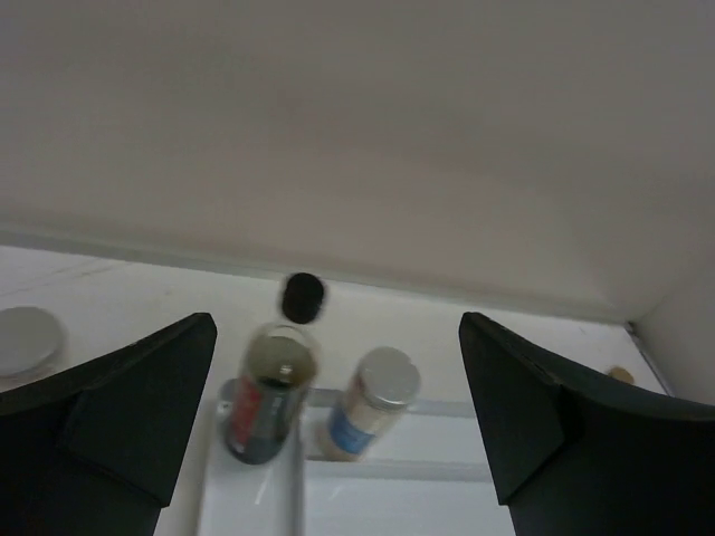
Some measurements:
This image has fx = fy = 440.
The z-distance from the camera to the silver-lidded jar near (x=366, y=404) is 39cm.
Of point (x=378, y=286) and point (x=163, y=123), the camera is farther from point (x=378, y=286).
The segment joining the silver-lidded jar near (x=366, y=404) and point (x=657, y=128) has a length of 48cm.
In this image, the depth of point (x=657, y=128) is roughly 52cm.
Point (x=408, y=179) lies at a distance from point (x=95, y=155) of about 38cm.
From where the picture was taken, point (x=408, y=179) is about 56cm away.
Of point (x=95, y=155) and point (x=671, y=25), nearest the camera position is point (x=671, y=25).
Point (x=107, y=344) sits 49cm from the camera.
